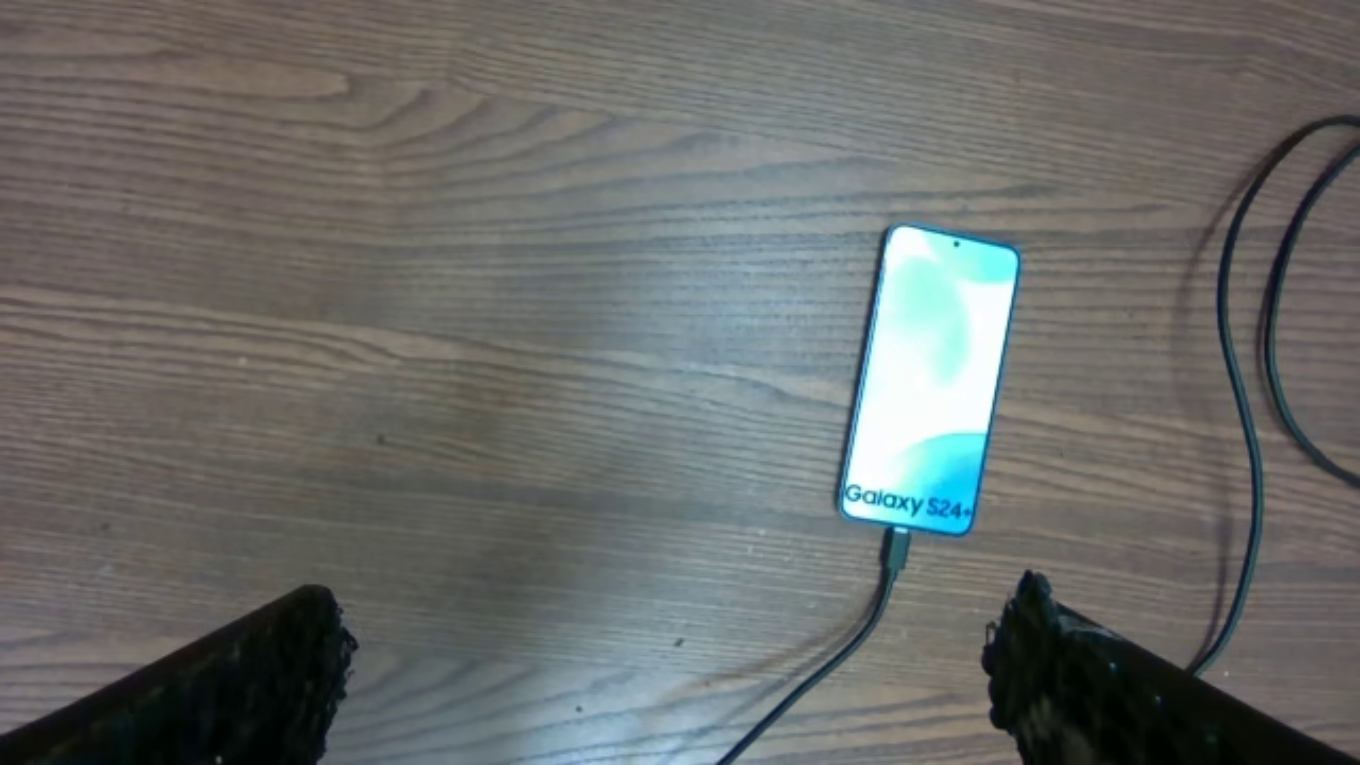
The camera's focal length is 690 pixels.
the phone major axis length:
0.16 m.
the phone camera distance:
0.36 m.
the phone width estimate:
0.08 m.
